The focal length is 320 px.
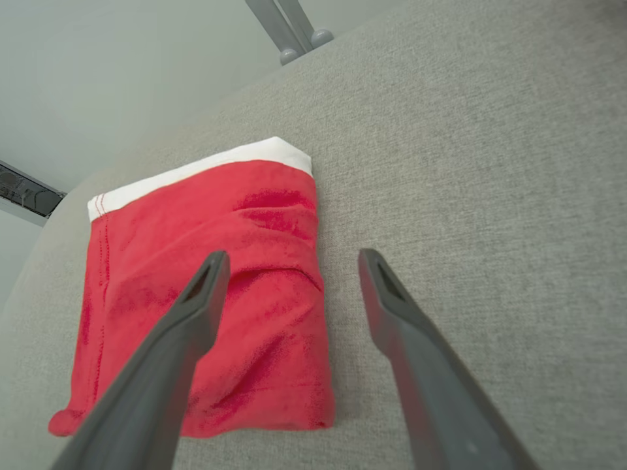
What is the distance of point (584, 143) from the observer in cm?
14.7

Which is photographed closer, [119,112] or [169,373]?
[169,373]

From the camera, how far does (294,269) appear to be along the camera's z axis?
153 millimetres

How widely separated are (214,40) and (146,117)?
29.9cm

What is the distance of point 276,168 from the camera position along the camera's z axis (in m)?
0.183

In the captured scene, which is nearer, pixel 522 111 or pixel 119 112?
pixel 522 111

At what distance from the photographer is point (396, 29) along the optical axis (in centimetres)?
25.9

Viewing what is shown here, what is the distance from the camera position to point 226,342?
0.445ft

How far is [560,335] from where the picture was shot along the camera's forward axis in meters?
0.122

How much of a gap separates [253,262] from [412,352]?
0.092 m

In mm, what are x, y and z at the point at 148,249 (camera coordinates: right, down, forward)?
(-93, 8, 174)

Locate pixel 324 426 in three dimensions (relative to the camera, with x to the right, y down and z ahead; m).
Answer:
(0.004, 0.081, 0.136)

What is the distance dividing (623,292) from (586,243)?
0.021 metres

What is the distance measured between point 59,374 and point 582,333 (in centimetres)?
37.5

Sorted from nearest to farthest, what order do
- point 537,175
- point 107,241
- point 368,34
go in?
point 537,175 → point 107,241 → point 368,34

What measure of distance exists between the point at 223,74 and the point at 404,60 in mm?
552

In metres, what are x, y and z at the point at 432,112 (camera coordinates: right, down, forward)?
(0.068, -0.071, 0.193)

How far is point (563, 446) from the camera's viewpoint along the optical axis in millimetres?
110

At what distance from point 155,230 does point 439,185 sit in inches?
6.19

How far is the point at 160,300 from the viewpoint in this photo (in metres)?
0.163

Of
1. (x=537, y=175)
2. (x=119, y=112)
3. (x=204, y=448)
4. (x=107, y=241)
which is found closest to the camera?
(x=537, y=175)

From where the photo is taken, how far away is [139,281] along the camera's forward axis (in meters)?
0.163

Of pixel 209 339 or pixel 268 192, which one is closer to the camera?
pixel 209 339
